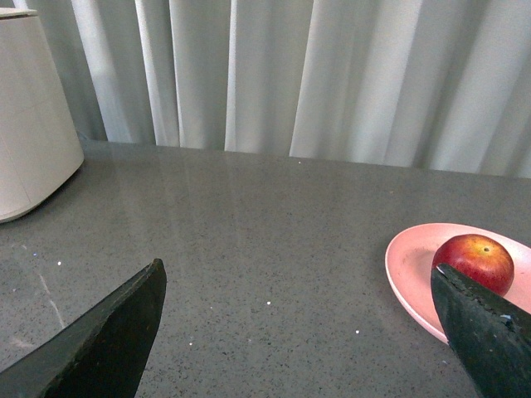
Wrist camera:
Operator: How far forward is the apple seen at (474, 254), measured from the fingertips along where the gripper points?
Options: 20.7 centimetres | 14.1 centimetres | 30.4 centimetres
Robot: 20.7 centimetres
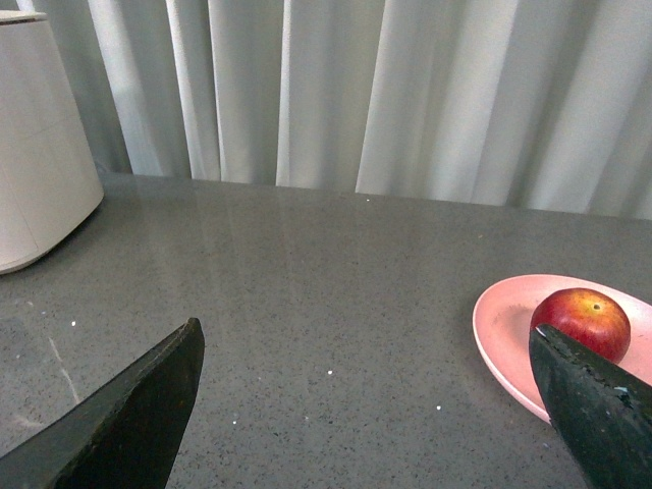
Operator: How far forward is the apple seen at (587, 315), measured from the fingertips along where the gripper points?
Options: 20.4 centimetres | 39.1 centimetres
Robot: 20.4 centimetres
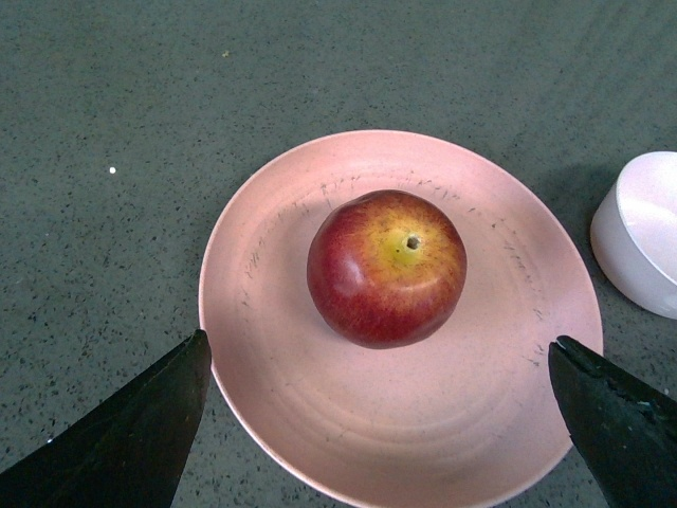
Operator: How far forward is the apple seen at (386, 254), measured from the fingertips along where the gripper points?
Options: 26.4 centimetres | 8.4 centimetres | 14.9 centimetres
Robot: 8.4 centimetres
